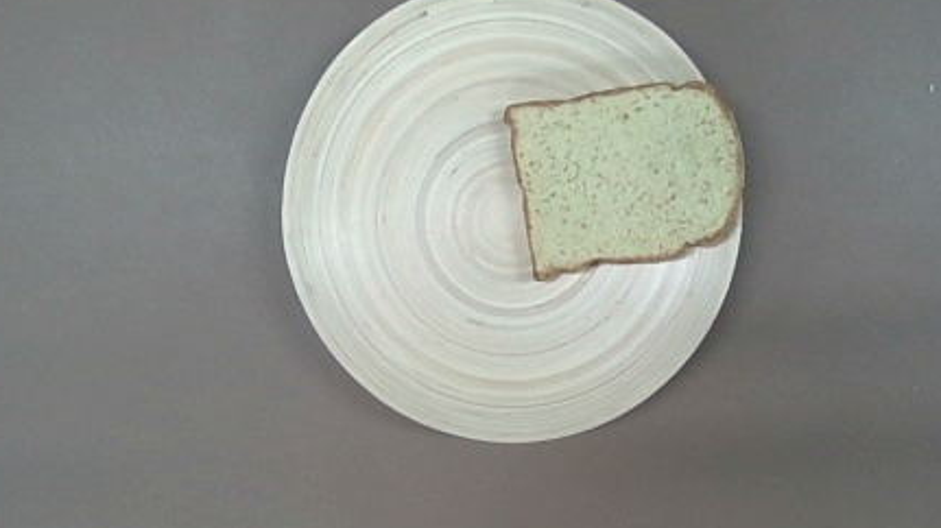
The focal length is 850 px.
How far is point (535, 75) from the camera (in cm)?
55.5
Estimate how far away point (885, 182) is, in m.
0.581
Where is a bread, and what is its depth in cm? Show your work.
Position in the image: (632, 173)
Edges: (523, 193), (743, 157)
Apparent size = √((743 - 523)² + (193 - 157)²) = 223 px
Physical size ≈ 14.1 cm
Distance from the camera = focal length · physical size / apparent size = 850 · 14.1 / 223 = 53.7 cm
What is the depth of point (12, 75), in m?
0.584
